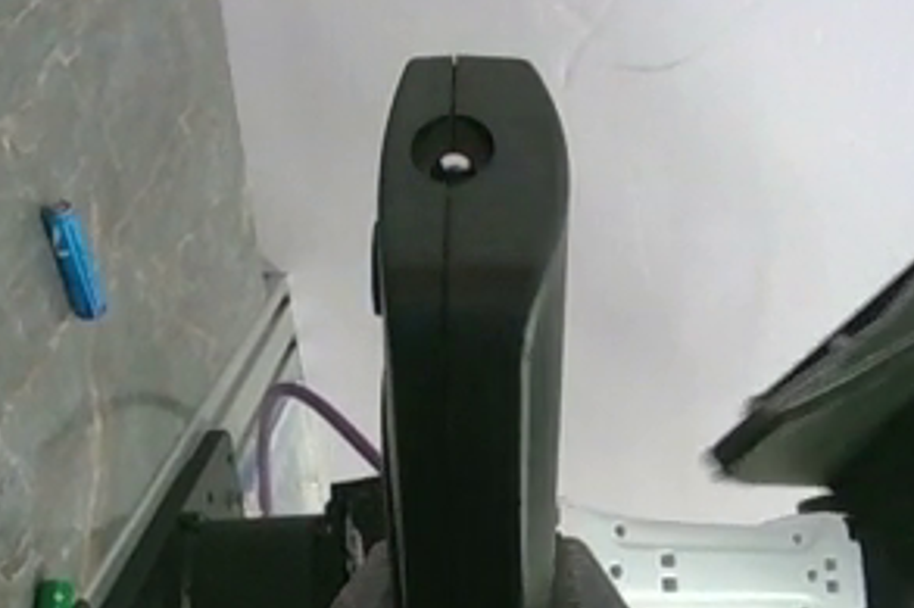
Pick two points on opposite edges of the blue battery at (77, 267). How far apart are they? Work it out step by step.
True size ≈ 4.2 cm
Edge pixels: (57, 203), (94, 319)
Size in the image = √((94 − 57)² + (319 − 203)²) = 122 px
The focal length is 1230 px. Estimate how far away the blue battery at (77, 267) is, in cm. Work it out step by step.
Distance = focal length × true size / size in the image = 1230 × 4.2 / 122 = 42.3 cm
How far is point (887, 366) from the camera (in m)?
0.206
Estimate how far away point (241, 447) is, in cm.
63.7
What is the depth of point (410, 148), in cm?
8.8
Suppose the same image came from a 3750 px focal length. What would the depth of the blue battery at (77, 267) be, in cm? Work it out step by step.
Distance = focal length × true size / size in the image = 3750 × 4.2 / 122 = 129.1 cm
